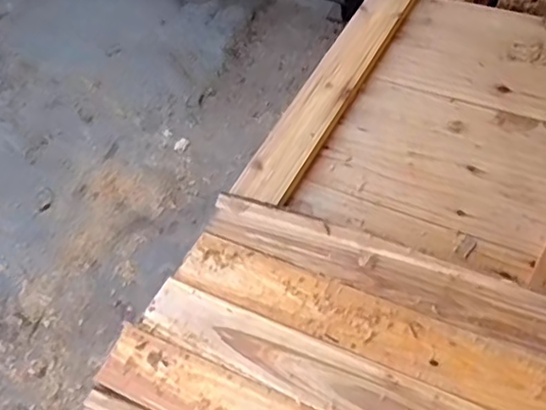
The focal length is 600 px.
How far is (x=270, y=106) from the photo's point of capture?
166.5 cm

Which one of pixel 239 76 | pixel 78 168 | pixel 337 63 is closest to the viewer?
pixel 337 63

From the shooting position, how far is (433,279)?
0.685m

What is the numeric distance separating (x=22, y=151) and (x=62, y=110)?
0.171m

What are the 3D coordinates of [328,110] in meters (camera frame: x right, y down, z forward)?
(0.082, -0.140, 0.888)

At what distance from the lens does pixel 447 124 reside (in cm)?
86.8

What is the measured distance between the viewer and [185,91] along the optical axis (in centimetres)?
170.0

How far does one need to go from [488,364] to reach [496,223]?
0.210 metres

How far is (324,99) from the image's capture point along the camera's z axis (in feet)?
2.961

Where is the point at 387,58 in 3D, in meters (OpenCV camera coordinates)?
(0.186, -0.238, 0.967)

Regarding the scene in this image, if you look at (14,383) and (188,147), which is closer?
(14,383)

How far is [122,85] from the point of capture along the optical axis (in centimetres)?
176.2

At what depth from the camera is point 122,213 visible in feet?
4.911

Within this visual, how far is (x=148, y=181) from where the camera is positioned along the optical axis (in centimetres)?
154.5

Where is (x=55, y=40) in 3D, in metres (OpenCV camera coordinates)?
(-0.675, -0.513, 1.909)

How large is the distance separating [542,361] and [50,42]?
1.749 m

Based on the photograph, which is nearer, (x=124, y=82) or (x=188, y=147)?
(x=188, y=147)

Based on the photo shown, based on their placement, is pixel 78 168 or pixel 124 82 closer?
pixel 78 168

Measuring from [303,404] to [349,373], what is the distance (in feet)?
0.190

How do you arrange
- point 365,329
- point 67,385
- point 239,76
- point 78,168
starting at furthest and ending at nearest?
point 239,76, point 78,168, point 67,385, point 365,329

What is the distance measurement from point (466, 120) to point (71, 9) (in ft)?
5.045

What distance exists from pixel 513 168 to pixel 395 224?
0.181 m

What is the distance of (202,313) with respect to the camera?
705mm
